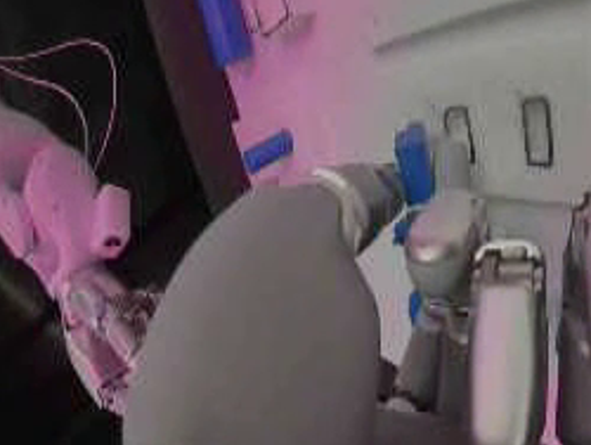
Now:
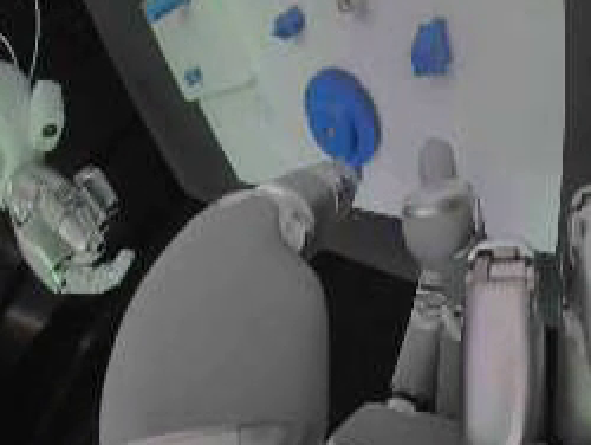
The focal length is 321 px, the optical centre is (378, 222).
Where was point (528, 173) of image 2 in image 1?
out of view
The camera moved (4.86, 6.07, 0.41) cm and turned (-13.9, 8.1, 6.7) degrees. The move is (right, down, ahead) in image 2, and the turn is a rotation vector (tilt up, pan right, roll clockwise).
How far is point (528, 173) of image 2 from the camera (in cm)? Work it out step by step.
In image 1: out of view, so can't triangulate
Depth ≈ 17.3 cm
